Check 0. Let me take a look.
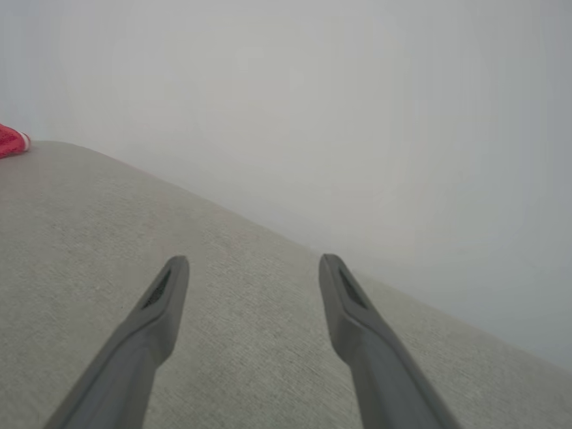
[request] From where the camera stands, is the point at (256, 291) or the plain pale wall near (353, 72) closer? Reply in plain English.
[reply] Between the point at (256, 291) and the plain pale wall near (353, 72), the one that comes first in depth is the point at (256, 291).
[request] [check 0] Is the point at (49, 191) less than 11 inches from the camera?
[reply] No
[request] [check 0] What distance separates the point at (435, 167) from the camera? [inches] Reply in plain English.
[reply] Seen from the camera, the point at (435, 167) lies at a depth of 16.0 inches.
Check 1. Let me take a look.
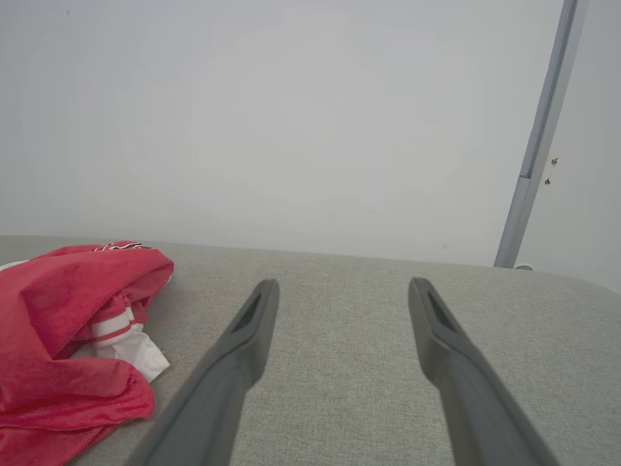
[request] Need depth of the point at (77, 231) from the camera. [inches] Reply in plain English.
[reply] The depth of the point at (77, 231) is 28.1 inches.
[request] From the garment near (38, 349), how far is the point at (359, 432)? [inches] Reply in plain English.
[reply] Straight-line distance, the garment near (38, 349) to the point at (359, 432): 8.0 inches.
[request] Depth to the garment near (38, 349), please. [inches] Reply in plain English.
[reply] The photo places the garment near (38, 349) at a depth of 7.4 inches.
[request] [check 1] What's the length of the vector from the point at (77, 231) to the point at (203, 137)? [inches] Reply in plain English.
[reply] The direct distance between the point at (77, 231) and the point at (203, 137) works out to 14.6 inches.
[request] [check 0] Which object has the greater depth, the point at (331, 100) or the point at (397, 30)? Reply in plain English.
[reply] Comparing the point at (397, 30) and the point at (331, 100), the more distant object is the point at (331, 100).
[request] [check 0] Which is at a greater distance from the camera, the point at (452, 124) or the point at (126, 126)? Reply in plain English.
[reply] Comparing the point at (452, 124) with the point at (126, 126), the object at greater depth is the point at (126, 126).
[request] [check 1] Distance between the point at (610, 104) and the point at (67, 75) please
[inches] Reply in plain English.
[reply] The point at (67, 75) lies at a distance from the point at (610, 104) of about 36.3 inches.
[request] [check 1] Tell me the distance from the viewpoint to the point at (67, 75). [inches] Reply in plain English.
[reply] The point at (67, 75) lies at roughly 22.5 inches from the camera.
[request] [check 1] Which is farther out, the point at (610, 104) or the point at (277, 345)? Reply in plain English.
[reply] Out of the point at (610, 104) and the point at (277, 345), the one further from the camera is the point at (610, 104).
